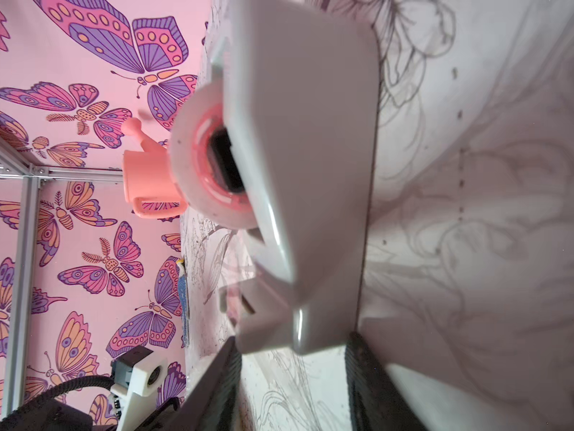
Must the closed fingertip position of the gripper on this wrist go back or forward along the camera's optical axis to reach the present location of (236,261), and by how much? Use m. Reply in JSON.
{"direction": "forward", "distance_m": 0.146}

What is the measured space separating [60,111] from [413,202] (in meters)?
0.70

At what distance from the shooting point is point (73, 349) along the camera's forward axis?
698mm

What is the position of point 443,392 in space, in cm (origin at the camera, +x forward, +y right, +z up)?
(6.7, 4.4, -4.6)

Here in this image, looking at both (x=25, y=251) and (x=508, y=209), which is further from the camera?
(x=25, y=251)

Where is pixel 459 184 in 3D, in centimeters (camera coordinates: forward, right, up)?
(6.1, 4.5, 0.7)

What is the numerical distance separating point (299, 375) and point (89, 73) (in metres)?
0.55

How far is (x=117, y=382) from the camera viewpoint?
0.29 m

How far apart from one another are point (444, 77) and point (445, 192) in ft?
0.10

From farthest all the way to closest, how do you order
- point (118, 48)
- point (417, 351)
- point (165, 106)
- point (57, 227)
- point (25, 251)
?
point (57, 227) > point (25, 251) > point (165, 106) > point (118, 48) > point (417, 351)

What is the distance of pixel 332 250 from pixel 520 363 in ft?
0.17

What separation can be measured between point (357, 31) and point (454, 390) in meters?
0.10

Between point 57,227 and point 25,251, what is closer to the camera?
point 25,251

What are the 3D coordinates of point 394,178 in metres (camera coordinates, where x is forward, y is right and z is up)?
(0.078, 0.036, 0.011)

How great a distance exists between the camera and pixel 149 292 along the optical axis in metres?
0.80

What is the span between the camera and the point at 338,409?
0.11 m

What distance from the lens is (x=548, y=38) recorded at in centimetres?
4.6

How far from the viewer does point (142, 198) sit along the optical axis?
47.2 centimetres

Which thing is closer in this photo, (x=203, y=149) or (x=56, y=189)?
(x=203, y=149)

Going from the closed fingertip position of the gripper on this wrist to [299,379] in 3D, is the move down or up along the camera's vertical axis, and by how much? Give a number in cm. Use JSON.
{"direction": "down", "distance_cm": 3.7}

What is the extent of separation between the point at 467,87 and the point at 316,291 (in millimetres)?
70

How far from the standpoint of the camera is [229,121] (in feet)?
0.24

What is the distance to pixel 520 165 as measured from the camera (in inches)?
1.99

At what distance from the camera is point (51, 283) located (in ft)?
2.31

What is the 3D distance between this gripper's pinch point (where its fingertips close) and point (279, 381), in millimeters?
85

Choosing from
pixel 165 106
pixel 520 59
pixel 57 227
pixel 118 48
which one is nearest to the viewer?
pixel 520 59

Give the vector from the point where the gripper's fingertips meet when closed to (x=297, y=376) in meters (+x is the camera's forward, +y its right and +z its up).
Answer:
(0.042, 0.003, -0.036)
